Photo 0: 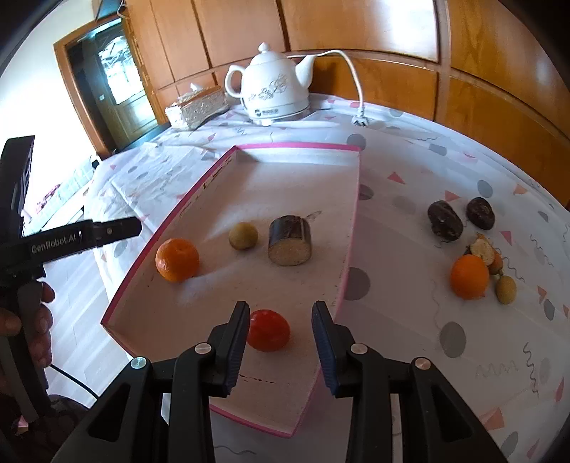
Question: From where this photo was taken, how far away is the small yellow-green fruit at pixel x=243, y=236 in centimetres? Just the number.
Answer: 19.1

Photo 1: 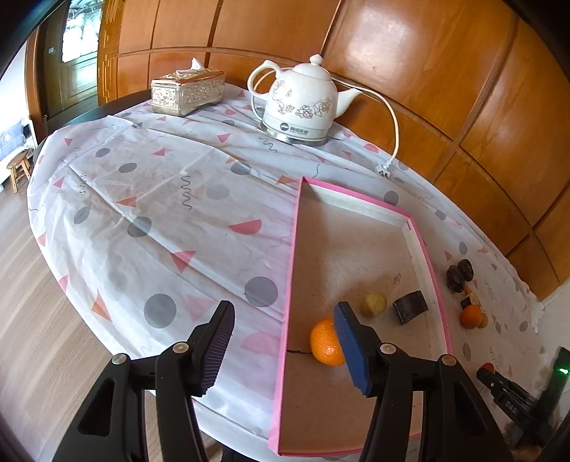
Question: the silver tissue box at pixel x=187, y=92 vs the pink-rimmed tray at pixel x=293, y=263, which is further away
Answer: silver tissue box

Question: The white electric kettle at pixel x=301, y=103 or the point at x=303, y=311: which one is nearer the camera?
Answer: point at x=303, y=311

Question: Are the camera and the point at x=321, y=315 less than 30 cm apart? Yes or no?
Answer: Yes

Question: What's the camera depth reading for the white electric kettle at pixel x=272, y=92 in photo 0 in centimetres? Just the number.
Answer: 36.8

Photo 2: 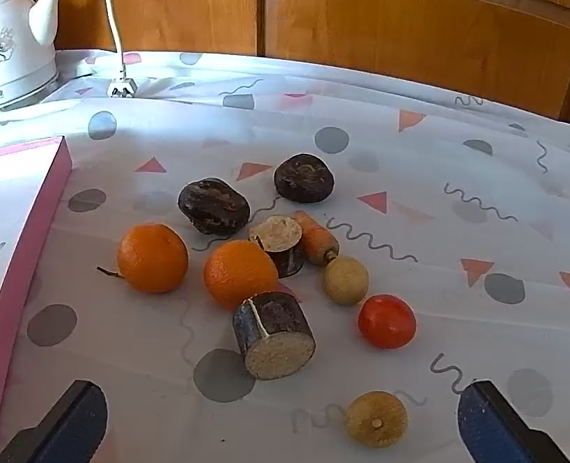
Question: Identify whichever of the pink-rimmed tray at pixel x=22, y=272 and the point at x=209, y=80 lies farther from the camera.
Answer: point at x=209, y=80

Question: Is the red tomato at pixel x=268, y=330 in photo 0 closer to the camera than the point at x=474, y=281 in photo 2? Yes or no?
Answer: Yes

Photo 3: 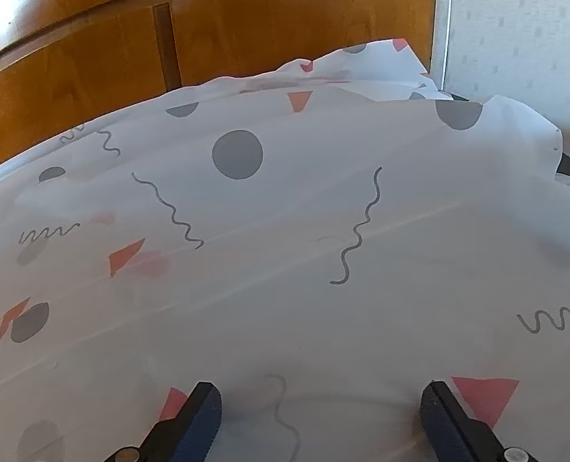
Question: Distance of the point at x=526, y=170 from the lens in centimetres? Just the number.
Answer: 17.1

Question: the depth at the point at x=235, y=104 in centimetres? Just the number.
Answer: 28.8

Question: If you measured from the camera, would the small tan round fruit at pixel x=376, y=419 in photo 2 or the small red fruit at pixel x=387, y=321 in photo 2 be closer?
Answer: small tan round fruit

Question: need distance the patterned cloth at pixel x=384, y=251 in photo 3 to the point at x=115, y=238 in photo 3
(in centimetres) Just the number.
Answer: 16.4

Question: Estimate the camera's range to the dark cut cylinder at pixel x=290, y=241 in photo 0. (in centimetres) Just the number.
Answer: 16.3

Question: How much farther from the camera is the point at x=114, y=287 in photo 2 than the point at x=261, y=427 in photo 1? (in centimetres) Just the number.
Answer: 10.9

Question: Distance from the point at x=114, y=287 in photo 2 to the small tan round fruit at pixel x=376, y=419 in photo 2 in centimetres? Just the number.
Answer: 16.5

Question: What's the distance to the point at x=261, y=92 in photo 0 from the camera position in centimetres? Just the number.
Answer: 37.1

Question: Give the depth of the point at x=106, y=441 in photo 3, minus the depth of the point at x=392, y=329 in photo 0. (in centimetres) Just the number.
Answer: -4.1

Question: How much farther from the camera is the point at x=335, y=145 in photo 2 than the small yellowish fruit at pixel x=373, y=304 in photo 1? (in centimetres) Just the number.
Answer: 18.8

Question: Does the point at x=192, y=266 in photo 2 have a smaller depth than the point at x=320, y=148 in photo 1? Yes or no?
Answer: Yes

